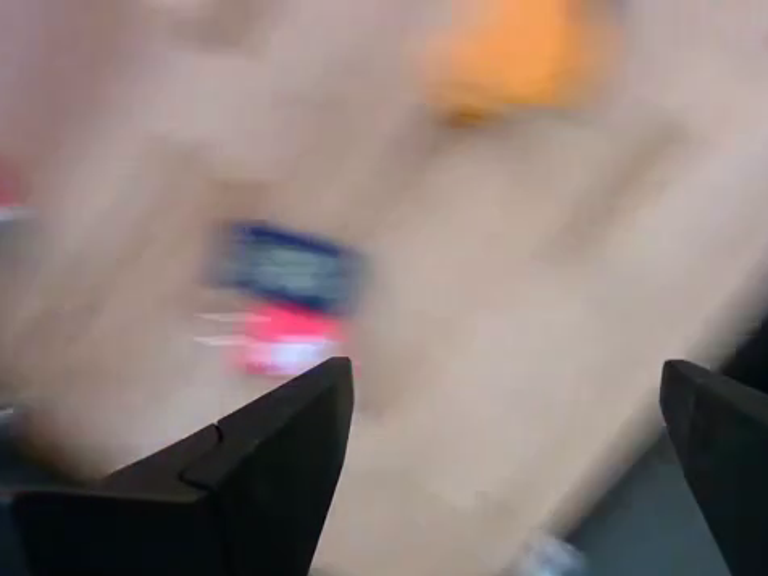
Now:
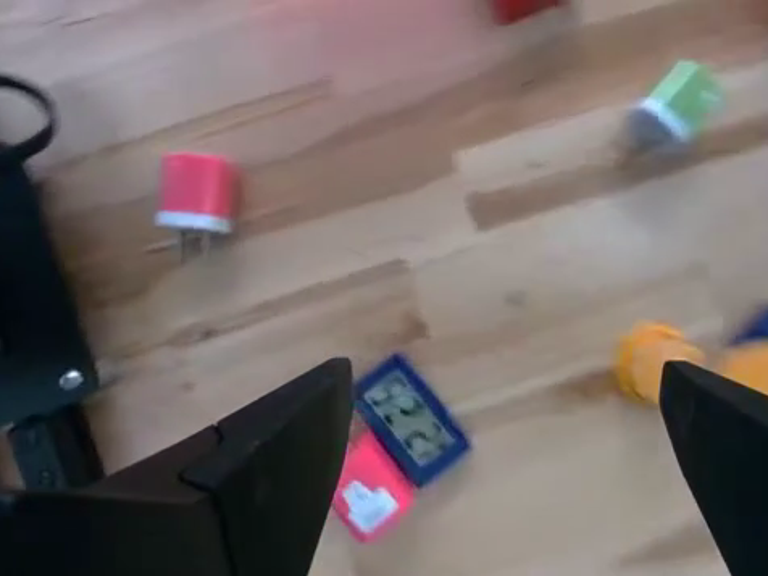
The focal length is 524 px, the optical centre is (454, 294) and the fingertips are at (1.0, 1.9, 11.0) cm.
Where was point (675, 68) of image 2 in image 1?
out of view
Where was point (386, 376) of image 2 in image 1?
[258, 246]
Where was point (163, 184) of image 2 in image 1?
out of view
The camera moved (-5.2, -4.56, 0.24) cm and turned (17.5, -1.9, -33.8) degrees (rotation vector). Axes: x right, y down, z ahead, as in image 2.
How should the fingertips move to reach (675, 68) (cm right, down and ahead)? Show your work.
In image 1: out of view, so can't triangulate
Depth by eye ≈ 25.5 cm
Right of the camera = (x - centre x) · depth / focal length = (675 - 454) · 25.5 / 524 = 10.8 cm
Down from the camera = (y - centre y) · depth / focal length = (68 - 294) · 25.5 / 524 = -11.0 cm
From the fingertips = (right, down, depth) - fingertips = (10.8, -11.0, 25.5) - (1.0, 1.9, 11.0) = (9.8, -12.9, 14.5) cm
Between the fingers? no
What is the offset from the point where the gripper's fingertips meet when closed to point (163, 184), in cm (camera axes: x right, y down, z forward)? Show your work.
In image 1: out of view, so can't triangulate
Depth by eye ≈ 24.0 cm
Right of the camera ≈ -13.5 cm
Down from the camera ≈ -5.1 cm
From the fingertips = (right, down, depth) - fingertips = (-13.5, -5.1, 24.0) - (1.0, 1.9, 11.0) = (-14.5, -7.0, 13.0) cm
Between the fingers? no
